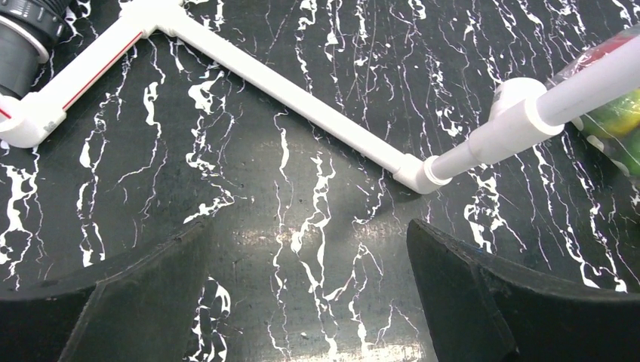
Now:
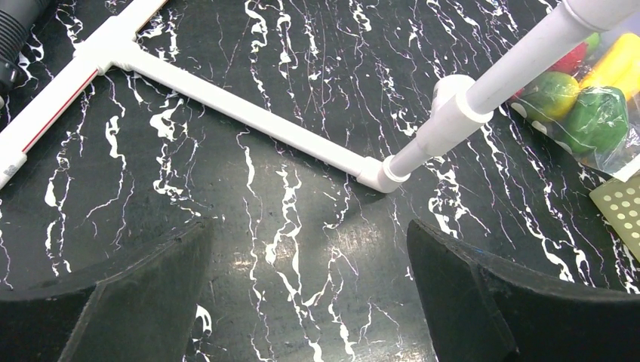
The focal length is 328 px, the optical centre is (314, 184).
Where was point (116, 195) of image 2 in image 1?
[148, 163]
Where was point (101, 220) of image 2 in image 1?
[132, 187]
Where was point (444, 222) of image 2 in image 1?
[479, 232]
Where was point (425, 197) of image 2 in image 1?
[461, 203]
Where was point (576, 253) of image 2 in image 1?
[616, 282]
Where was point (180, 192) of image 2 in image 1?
[212, 168]
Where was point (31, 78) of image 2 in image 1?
[76, 35]
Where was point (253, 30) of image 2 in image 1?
[302, 6]
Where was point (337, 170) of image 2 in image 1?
[374, 164]
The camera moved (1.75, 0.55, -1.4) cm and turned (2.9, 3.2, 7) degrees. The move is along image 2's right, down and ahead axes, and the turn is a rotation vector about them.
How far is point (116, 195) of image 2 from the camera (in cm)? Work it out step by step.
Same point in image 1: (148, 163)
Lens distortion: small
With the camera's turn undone = (148, 163) rotated by (-2.9, -3.2, -7) degrees = (124, 201)
Shift in x = 124 - 116 = 8 px, too small to triangulate
Estimated depth ≈ 33.4 cm
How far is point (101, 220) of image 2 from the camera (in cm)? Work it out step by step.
Same point in image 1: (132, 187)
Lens distortion: small
With the camera's turn undone = (132, 187) rotated by (-2.9, -3.2, -7) degrees = (109, 228)
Shift in x = 109 - 101 = 8 px, too small to triangulate
Estimated depth ≈ 32.2 cm
